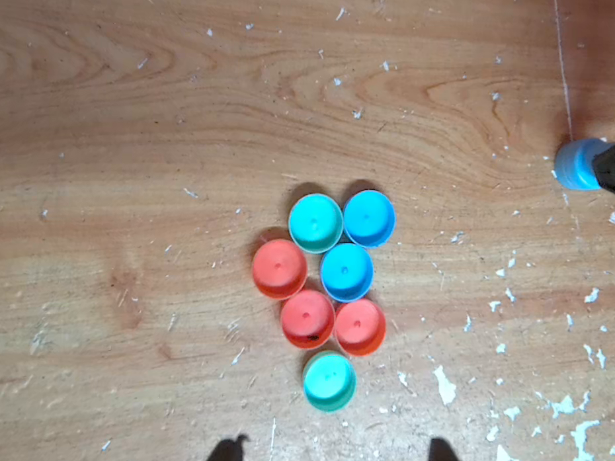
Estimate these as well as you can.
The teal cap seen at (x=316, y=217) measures 1.0 in across.
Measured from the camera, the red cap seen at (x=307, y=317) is 8.5 in away.
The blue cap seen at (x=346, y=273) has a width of 1.0 in.
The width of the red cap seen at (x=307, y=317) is 1.0 in.
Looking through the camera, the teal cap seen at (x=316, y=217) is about 8.5 in away.
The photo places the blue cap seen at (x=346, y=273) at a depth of 8.7 in.
